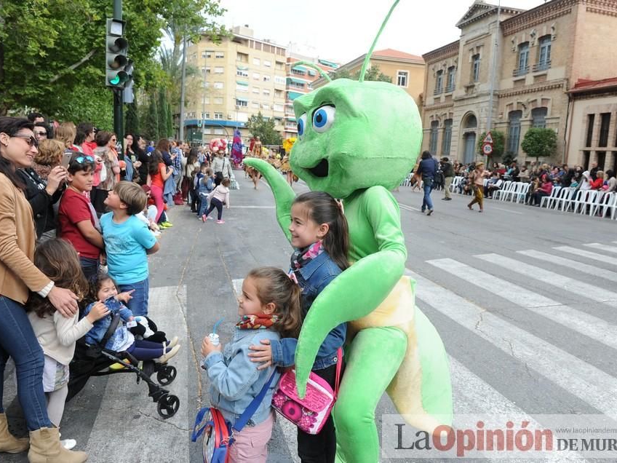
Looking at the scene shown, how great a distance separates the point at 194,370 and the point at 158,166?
7.12m

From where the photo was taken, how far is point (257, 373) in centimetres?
205

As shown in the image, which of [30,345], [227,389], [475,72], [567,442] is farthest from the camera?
[475,72]

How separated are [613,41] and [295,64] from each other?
2694cm

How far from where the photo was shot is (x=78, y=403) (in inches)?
130

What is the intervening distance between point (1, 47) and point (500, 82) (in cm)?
2560

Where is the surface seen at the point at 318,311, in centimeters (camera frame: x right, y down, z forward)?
(4, 32, 189)

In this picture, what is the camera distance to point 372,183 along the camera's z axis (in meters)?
2.46

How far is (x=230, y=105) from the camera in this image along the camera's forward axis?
7078cm

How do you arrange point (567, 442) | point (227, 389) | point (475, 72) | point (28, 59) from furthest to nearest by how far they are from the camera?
point (475, 72)
point (28, 59)
point (567, 442)
point (227, 389)

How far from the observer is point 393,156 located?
246 cm

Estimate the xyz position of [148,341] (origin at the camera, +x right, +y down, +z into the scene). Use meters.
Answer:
(-1.16, 0.79, 3.44)

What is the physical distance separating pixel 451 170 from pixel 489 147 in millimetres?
5058

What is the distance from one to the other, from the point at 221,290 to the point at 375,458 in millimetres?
3932

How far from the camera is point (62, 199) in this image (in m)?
3.52

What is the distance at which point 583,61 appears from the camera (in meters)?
23.7

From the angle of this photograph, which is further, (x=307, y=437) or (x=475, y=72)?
(x=475, y=72)

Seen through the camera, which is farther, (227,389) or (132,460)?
(132,460)

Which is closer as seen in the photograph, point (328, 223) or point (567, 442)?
point (328, 223)

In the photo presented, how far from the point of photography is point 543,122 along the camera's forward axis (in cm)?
2542

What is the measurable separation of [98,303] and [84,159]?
1.32m

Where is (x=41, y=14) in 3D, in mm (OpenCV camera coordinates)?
(-6130, -4962, 10862)

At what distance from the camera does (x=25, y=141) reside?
8.78 ft
